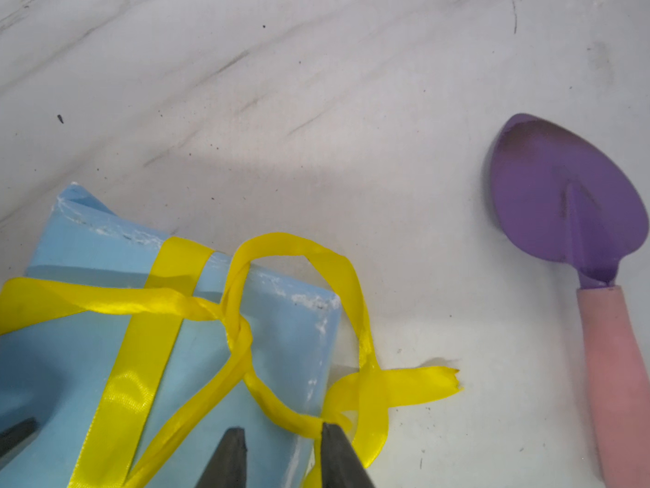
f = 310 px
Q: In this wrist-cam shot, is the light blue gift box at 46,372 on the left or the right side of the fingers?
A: left
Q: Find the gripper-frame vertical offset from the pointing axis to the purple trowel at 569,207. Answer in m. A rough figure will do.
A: up 0.04 m
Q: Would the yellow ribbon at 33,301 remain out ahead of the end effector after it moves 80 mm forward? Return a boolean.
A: false
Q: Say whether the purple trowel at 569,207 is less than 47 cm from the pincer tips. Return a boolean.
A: true
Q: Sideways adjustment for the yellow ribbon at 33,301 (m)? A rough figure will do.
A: left 0.10 m
